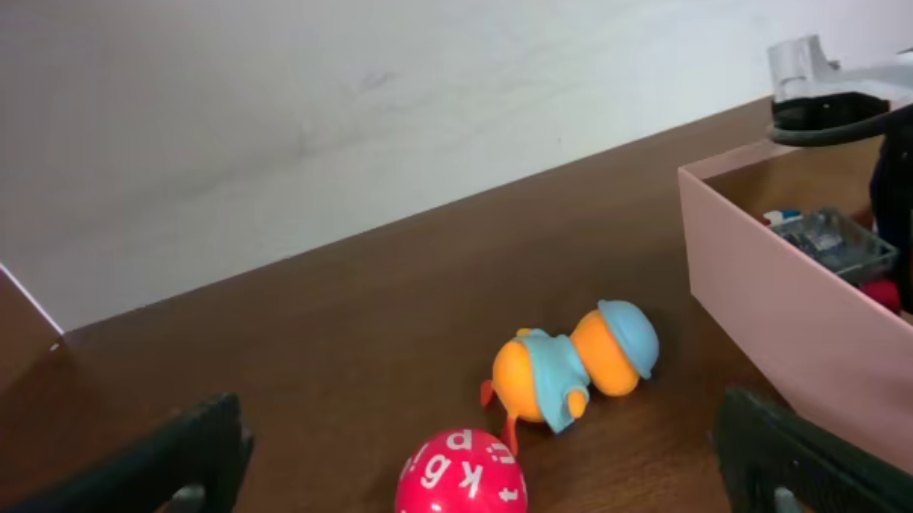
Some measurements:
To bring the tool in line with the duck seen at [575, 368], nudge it right.
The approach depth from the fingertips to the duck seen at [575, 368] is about sixteen centimetres.
